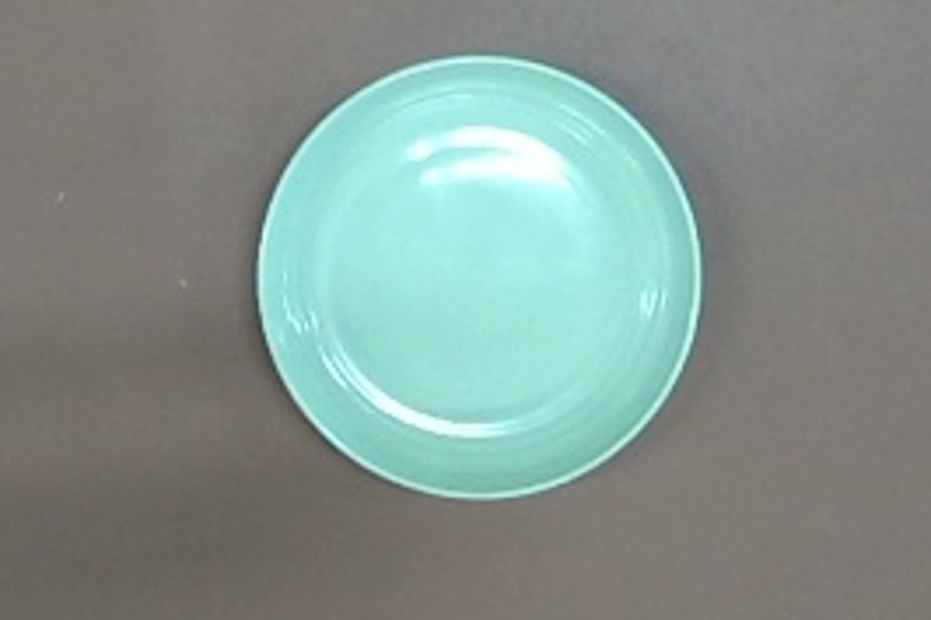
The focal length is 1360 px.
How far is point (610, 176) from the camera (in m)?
0.619
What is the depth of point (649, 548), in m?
0.628
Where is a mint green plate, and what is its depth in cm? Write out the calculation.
Location: (481, 274)
Endpoints: (257, 278), (701, 278)
Span in the image = 701 - 257 = 444 px
True span ~ 19.8 cm
Depth = focal length * true span / span in the image = 1360 * 19.8 / 444 = 60.6 cm
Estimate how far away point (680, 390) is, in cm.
62.7
